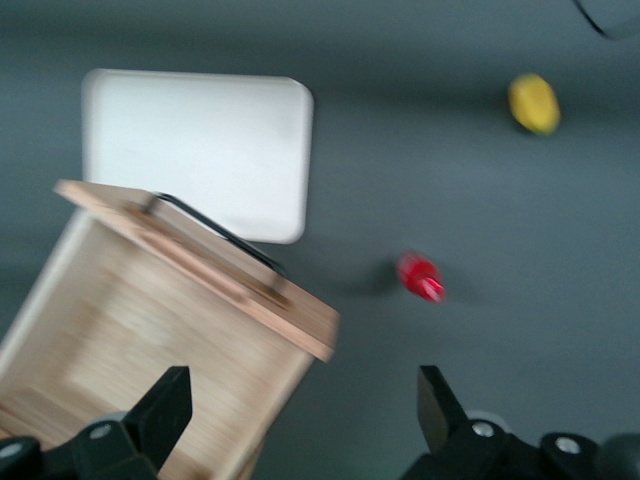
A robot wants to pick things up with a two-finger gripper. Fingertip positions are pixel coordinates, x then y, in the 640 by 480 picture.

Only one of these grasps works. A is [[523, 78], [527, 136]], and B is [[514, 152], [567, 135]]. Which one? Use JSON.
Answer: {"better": "A", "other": "misses"}

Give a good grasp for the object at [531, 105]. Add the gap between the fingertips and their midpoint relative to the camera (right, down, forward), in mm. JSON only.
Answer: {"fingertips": [[503, 118], [555, 98]], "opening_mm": 84, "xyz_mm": [321, -207, 598]}

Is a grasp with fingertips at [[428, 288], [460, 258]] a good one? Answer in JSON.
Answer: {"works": false, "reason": "finger_hits_object"}

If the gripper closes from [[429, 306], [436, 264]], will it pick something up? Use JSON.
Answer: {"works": true}

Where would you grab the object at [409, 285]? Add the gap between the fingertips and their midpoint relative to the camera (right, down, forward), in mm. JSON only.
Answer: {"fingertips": [[399, 296], [449, 269]], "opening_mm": 76, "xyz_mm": [134, 57, 519]}

